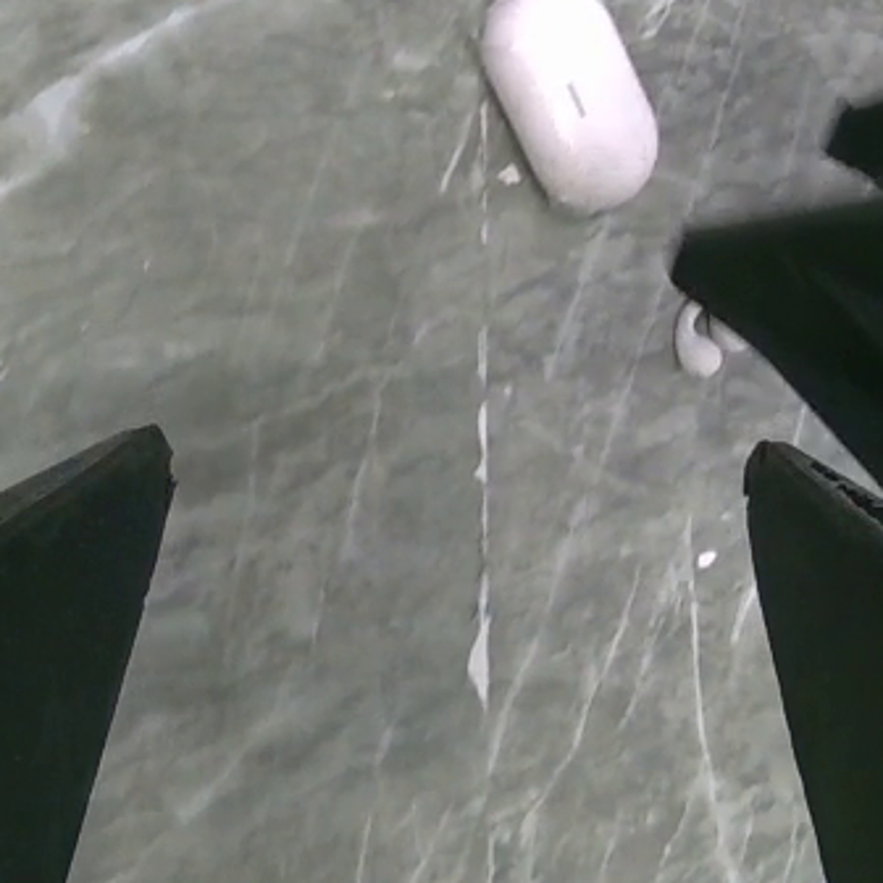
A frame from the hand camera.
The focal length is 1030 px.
Distance from the fingertips to the white charging case at (555, 59): 157mm.
